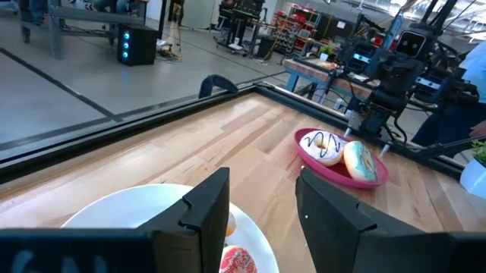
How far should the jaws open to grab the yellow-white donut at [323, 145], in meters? Just about 0.083 m.
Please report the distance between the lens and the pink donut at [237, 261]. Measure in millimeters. It's roughly 214 mm from the lens.
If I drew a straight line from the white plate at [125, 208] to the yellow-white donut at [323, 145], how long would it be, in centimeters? About 35.5 cm, straight-line.
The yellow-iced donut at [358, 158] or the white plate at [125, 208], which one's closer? The white plate is closer to the camera.
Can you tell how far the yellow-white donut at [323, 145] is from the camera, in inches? It's 18.6 in away.
